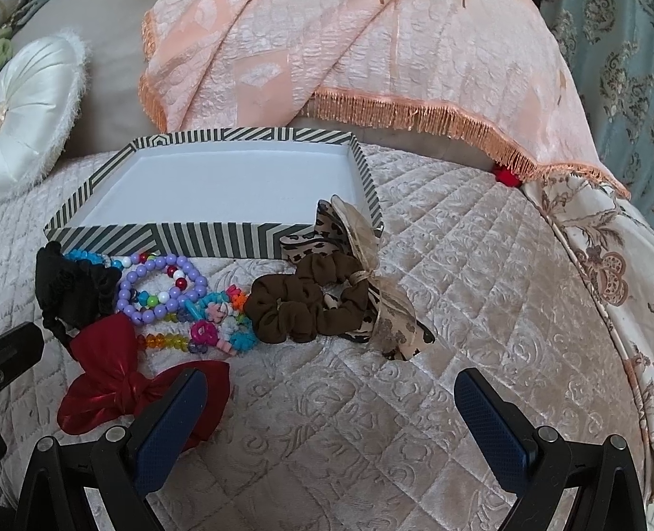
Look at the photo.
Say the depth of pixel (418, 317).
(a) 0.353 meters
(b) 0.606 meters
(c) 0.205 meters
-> c
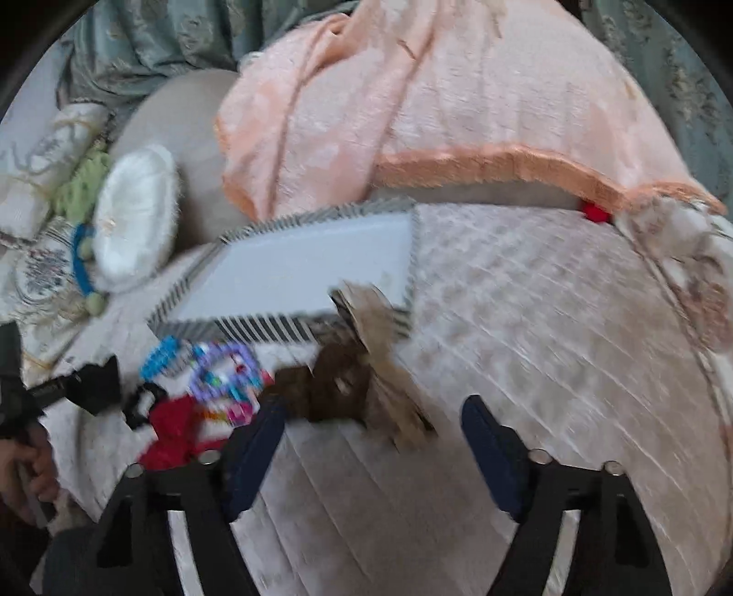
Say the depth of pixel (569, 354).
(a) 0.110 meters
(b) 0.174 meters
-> b
